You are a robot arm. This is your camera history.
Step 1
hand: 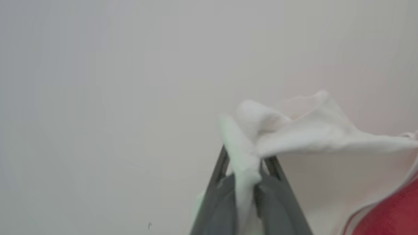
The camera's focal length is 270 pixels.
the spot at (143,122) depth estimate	9.5 inches
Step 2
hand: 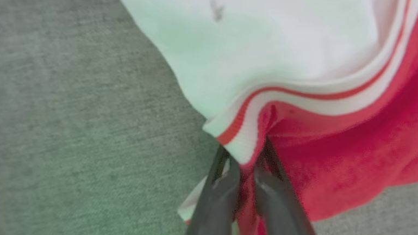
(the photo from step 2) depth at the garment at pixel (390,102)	3.8 inches
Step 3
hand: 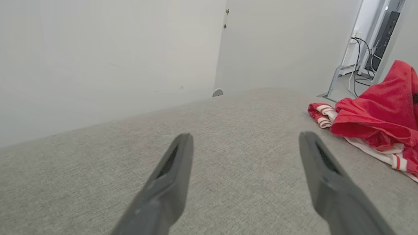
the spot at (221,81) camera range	32.0 inches
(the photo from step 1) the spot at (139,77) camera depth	9.3 inches
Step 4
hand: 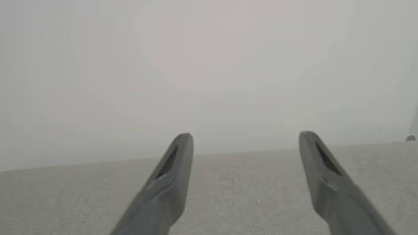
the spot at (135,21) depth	20.0 inches
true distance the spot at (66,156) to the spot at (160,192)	23.4 inches
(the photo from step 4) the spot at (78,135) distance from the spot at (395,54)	29.5 inches
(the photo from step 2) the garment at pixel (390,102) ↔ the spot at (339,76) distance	1.1 inches
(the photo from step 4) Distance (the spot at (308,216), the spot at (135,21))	17.2 inches
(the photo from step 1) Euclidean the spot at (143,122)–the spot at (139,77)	1.5 inches
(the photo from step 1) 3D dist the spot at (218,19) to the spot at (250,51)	1.5 inches
